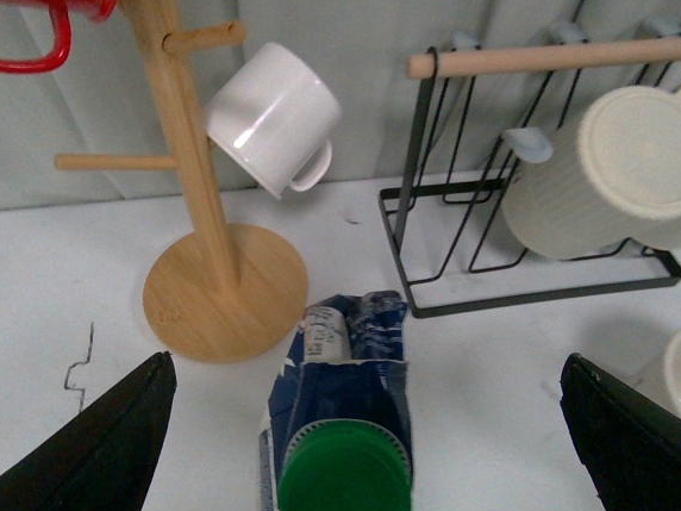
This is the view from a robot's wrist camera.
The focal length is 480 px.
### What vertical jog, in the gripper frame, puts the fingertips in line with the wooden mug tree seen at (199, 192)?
1.4 inches down

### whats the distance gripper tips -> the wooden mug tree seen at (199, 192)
about 7.8 inches

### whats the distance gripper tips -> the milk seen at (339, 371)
about 0.6 inches

